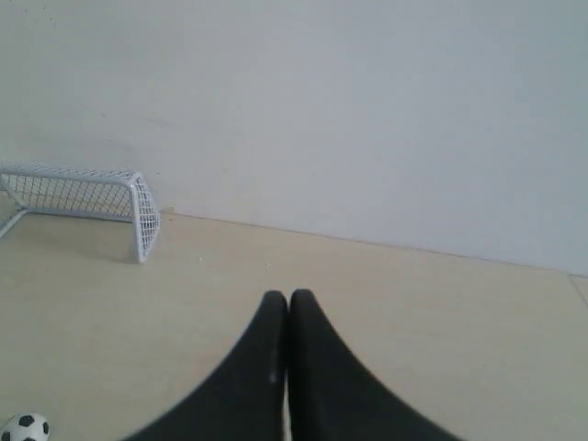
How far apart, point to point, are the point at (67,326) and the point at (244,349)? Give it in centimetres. 47.5 cm
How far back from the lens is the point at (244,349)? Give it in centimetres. 8.6 cm
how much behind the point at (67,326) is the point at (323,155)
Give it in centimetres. 9.7 cm
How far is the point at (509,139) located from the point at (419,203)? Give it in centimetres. 13.4 cm
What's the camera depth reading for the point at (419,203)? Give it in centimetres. 60.7 cm
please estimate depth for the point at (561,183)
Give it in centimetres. 56.2 cm
